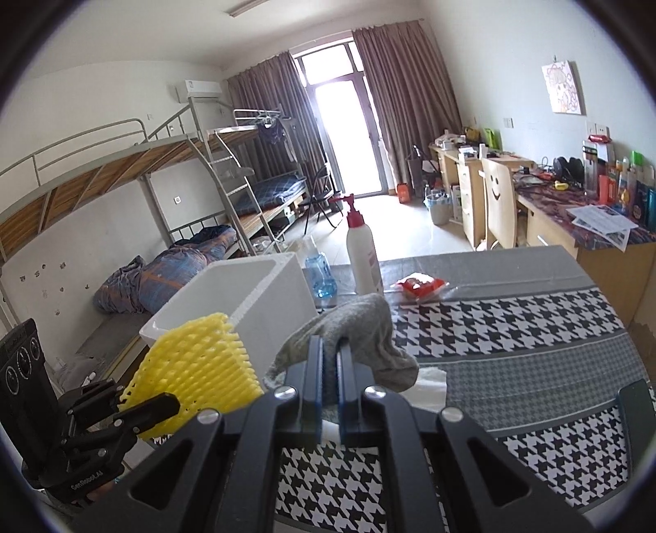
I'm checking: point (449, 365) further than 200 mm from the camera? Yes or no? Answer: Yes
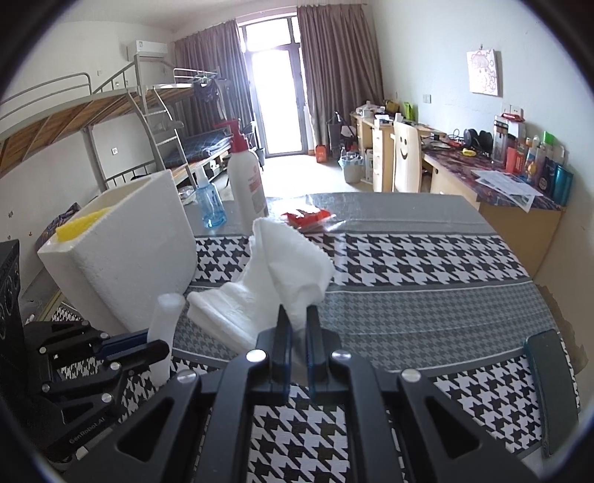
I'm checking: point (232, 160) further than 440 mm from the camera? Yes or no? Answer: No
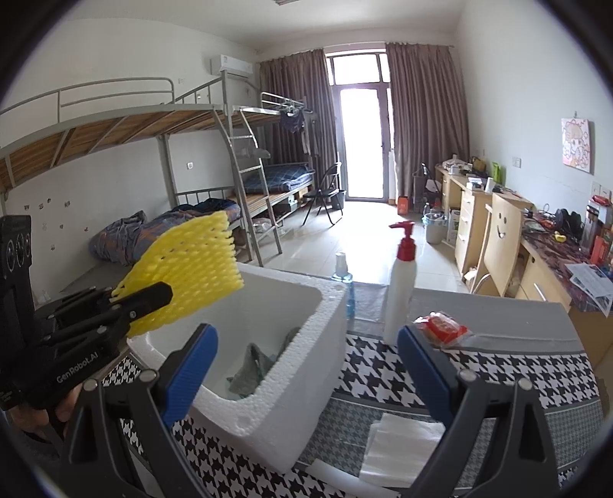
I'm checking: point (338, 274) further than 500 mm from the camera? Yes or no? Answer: No
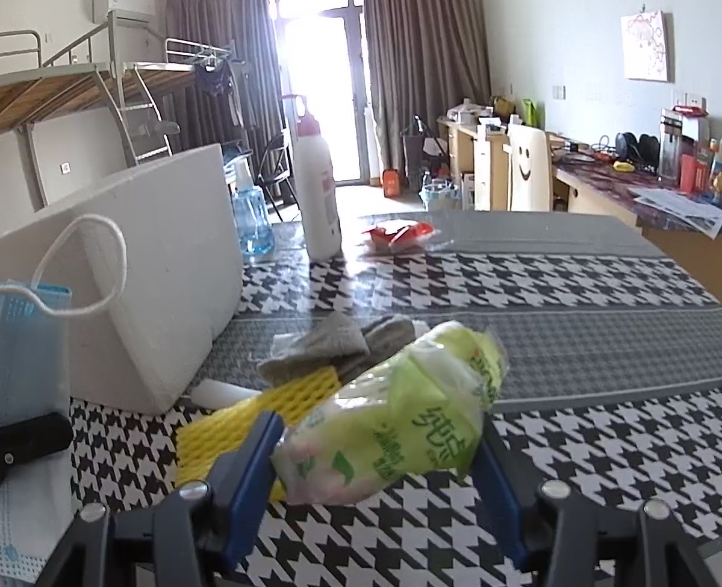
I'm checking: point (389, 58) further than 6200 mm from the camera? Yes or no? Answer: No
